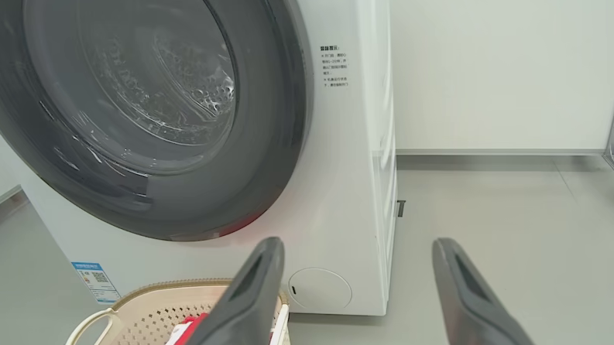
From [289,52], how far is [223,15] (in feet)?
0.268

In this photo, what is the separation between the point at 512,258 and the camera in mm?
720

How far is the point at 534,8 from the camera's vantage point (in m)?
0.815

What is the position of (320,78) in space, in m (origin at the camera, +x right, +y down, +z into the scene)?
(0.015, -0.103, 0.436)

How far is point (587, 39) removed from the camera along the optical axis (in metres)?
0.811

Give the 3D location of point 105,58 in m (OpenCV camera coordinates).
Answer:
(-0.262, -0.148, 0.540)

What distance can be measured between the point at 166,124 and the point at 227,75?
0.439ft

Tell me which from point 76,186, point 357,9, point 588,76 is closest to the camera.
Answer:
point 357,9

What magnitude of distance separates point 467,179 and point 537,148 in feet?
0.636

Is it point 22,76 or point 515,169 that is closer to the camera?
point 22,76

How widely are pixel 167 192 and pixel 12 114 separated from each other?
224 mm

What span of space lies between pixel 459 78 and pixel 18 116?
868 millimetres

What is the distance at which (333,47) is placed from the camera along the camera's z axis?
0.418m

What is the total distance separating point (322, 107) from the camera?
0.452 m

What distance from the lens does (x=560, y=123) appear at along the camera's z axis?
919mm

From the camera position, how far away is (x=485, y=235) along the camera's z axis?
796 millimetres

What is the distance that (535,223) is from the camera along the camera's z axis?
0.811 m

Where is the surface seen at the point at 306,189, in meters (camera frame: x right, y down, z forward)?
(-0.001, 0.024, 0.514)

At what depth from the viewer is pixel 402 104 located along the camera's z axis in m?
1.019

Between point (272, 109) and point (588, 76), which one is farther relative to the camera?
point (588, 76)

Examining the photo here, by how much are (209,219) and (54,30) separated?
0.305m

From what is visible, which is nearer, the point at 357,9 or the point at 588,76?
the point at 357,9

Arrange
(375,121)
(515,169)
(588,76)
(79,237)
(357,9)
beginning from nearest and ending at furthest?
(357,9)
(375,121)
(79,237)
(588,76)
(515,169)
